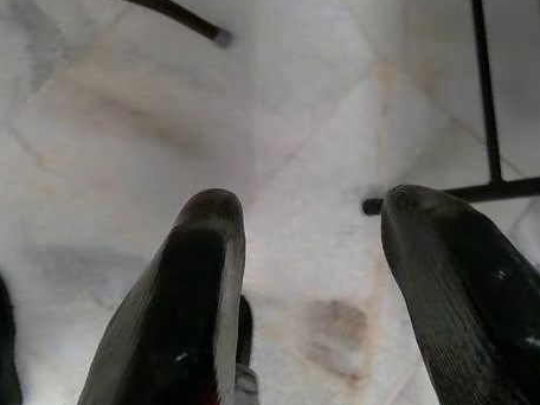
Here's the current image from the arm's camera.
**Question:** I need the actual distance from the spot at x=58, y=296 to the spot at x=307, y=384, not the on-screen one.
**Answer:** ~351 mm

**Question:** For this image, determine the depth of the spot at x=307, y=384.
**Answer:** ~662 mm

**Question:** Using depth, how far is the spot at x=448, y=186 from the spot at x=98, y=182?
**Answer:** ~503 mm

